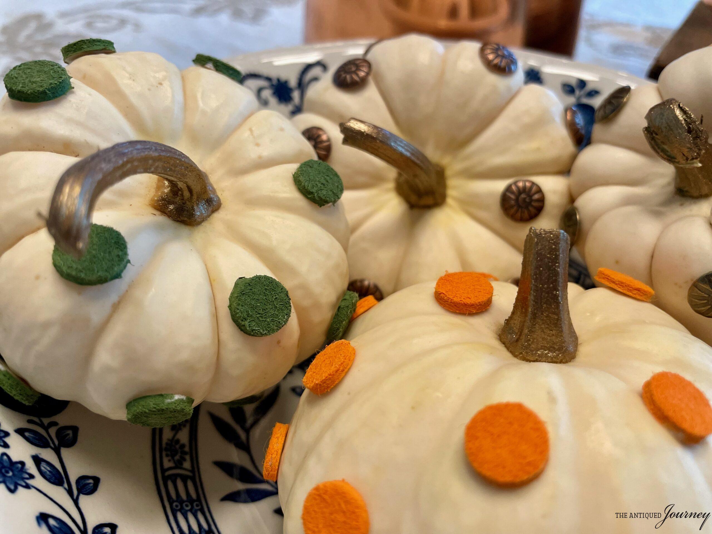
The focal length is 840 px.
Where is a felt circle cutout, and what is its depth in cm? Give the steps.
Position in the image: (507, 444)
Edges: (474, 415), (539, 473)
Size in pixels = sqrt((539 - 474)^2 + (473 - 415)^2) = 87 px
Actual size ≈ 1.8 cm
Distance = focal length * actual size / size in pixels = 840 * 1.8 / 87 = 17.4 cm
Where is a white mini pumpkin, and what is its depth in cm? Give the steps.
Position in the image: (454, 137)
Edges: (349, 62), (522, 246)
Size in pixels = sqrt((522 - 349)^2 + (246 - 62)^2) = 253 px
Actual size ≈ 8.0 cm
Distance = focal length * actual size / size in pixels = 840 * 8.0 / 253 = 26.6 cm
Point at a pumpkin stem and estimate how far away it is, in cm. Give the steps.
Position in the image: (117, 167)
Edges: (50, 205), (205, 175)
Size in pixels = sqrt((205 - 50)^2 + (205 - 175)^2) = 158 px
Actual size ≈ 3.5 cm
Distance = focal length * actual size / size in pixels = 840 * 3.5 / 158 = 18.6 cm
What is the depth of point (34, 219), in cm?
19.5
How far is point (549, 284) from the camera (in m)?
0.20
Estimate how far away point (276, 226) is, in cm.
21.4
